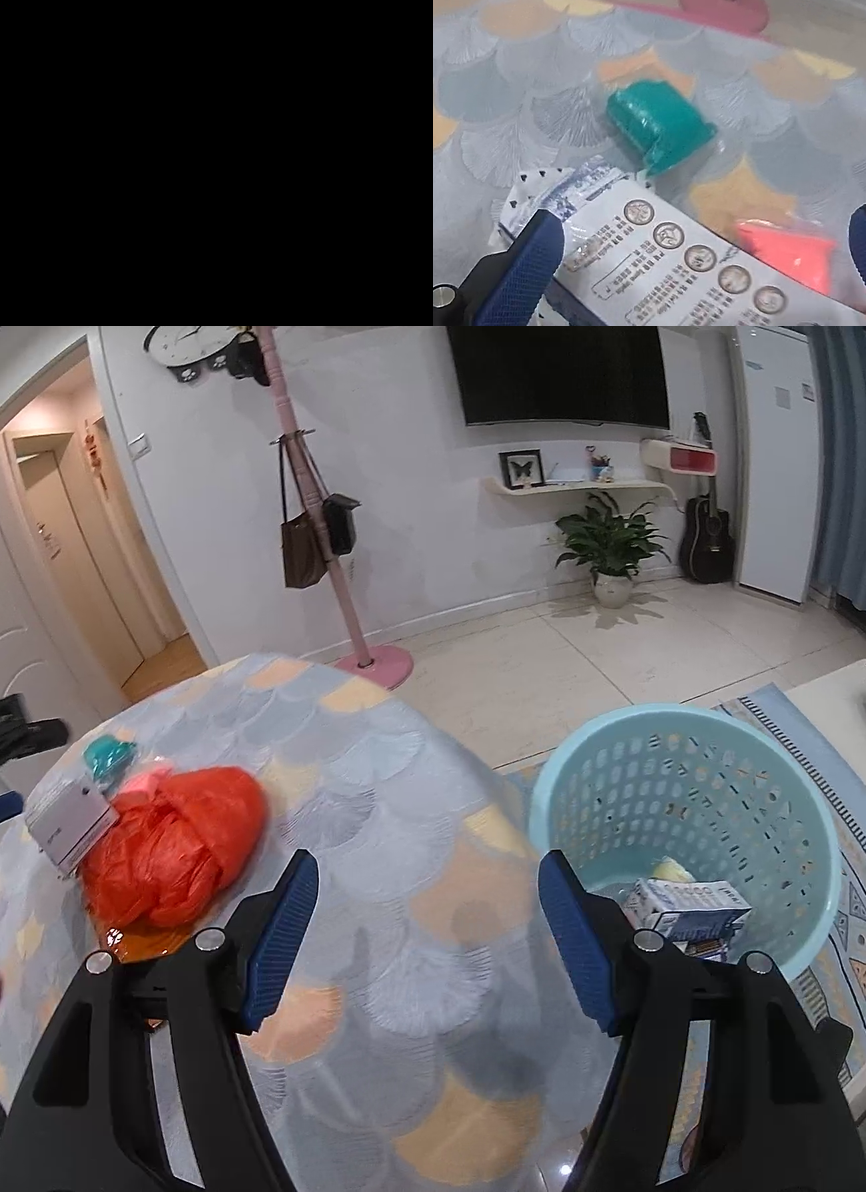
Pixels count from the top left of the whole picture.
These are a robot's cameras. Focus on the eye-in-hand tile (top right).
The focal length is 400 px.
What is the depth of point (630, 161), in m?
0.207
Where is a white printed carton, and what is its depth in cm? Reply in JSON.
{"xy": [708, 300], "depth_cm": 11.1}
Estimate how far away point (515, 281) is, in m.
0.078
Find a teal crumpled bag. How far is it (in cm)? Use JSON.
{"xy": [659, 121], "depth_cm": 19.7}
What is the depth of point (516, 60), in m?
0.227
